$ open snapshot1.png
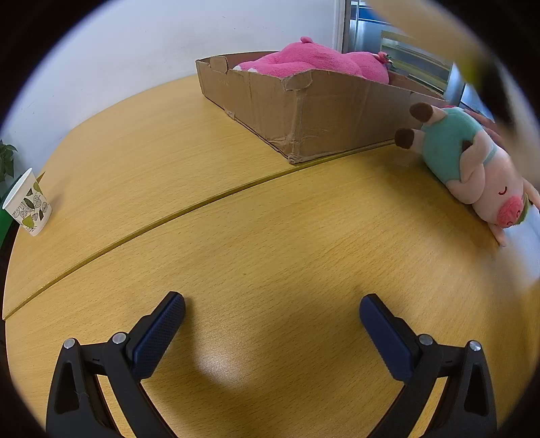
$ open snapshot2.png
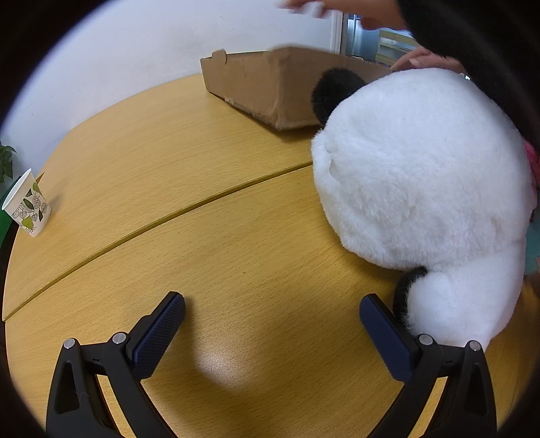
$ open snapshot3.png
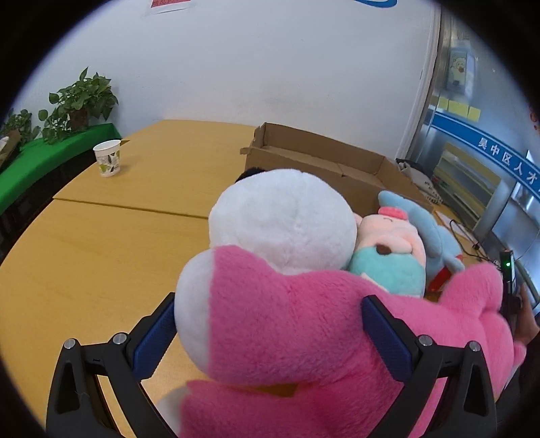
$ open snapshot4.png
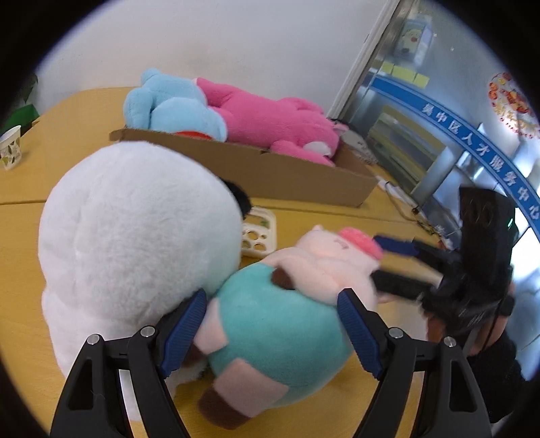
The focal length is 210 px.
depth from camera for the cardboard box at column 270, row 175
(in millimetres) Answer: about 277 mm
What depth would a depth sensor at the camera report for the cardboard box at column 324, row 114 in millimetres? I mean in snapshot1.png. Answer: about 165 mm
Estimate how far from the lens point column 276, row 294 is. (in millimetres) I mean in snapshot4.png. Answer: about 112 mm
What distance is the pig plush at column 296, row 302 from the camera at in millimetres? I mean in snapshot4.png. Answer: about 109 mm
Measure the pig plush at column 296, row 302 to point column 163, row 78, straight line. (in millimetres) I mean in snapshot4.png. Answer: about 332 mm
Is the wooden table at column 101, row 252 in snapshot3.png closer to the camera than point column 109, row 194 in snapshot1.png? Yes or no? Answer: no
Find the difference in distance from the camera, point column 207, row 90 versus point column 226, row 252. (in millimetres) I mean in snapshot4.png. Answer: about 215 mm
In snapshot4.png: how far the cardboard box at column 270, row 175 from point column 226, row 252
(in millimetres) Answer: about 179 mm
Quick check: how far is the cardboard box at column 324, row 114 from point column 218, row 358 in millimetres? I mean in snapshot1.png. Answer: about 206 mm
